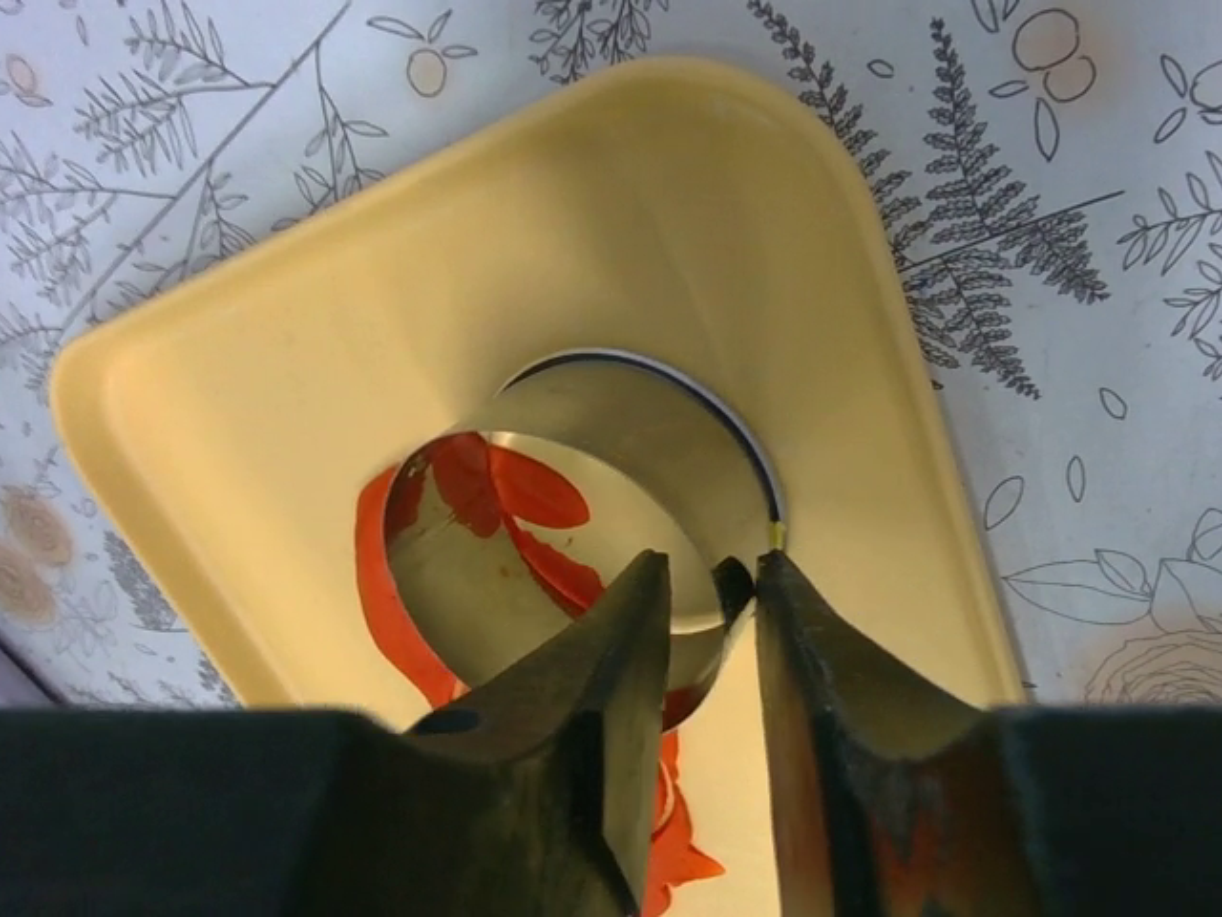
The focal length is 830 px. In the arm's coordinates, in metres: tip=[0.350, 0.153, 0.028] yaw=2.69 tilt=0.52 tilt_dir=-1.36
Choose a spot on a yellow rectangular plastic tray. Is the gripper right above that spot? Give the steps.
Yellow rectangular plastic tray: at (644, 220)
Going straight down, the gripper lands at: (711, 569)
Error right in the image ≈ -0.020 m
Error up in the image ≈ 0.057 m
Image right, in the arm's axes = (cos(yaw), sin(yaw)) = (cos(2.69), sin(2.69)) = (-0.900, 0.436)
Image up, in the arm's axes = (-sin(yaw), cos(yaw)) = (-0.436, -0.900)
Move = error right × image right + error up × image up = -0.020 × (-0.900, 0.436) + 0.057 × (-0.436, -0.900) = (-0.007, -0.060) m
New position = tip + move = (0.350, 0.153) + (-0.007, -0.060) = (0.343, 0.093) m
Length of the move = √((-0.007)² + (-0.060)²) = 0.060 m
Lined up (within 0.02 m)? 0.060 ≥ 0.02, so no
